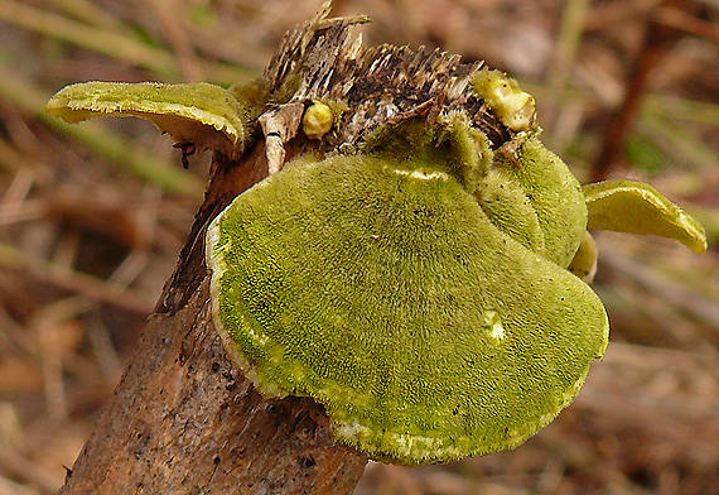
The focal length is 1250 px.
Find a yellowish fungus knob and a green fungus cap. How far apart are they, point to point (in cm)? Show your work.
Yellowish fungus knob: at (506, 99), depth ≈ 19.4 cm
Green fungus cap: at (400, 307), depth ≈ 17.5 cm
Difference in the image plane ≈ 3.6 cm
Depth difference = 19.4 - 17.5 = 1.9 cm
Total distance = √(difference in the image plane² + depth difference²) = √(3.6² + 1.9²) = 4.1 cm
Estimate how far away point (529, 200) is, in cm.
19.6
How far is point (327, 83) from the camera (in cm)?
19.7
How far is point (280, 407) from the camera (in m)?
0.18
